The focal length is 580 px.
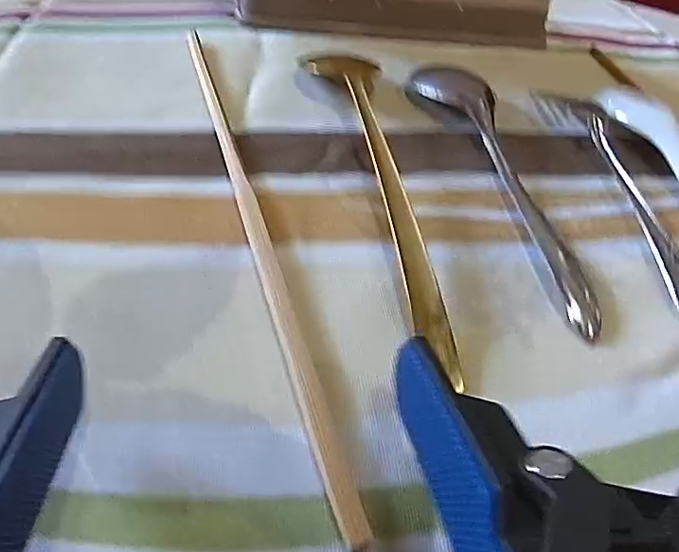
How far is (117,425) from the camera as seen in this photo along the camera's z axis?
122mm

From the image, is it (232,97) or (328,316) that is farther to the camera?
(232,97)

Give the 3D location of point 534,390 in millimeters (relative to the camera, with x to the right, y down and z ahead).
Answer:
(52, 31, 146)

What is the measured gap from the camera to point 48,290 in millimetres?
144

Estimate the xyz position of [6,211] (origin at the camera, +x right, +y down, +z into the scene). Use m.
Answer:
(-0.104, -0.018, 0.161)

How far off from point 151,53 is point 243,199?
0.382ft

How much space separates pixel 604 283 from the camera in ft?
0.582

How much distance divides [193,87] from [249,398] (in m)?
0.147

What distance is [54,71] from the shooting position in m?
0.225

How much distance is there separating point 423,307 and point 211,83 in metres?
0.137

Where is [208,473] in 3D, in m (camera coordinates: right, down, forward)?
(-0.027, 0.043, 0.118)

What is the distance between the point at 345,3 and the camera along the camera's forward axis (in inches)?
10.83

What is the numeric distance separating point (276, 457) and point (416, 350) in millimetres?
39

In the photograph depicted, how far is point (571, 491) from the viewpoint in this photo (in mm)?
75

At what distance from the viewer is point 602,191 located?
0.213 meters

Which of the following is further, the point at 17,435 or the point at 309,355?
the point at 309,355

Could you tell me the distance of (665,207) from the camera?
214 mm

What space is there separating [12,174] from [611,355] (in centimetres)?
19.9

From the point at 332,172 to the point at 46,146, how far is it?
10.4cm

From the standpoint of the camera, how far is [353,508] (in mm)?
116

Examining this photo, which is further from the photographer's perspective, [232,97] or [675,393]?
[232,97]

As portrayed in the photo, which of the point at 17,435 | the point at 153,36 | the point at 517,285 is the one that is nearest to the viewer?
the point at 17,435

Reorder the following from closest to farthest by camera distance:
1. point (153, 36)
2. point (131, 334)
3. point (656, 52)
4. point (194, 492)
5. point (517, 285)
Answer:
point (194, 492), point (131, 334), point (517, 285), point (153, 36), point (656, 52)
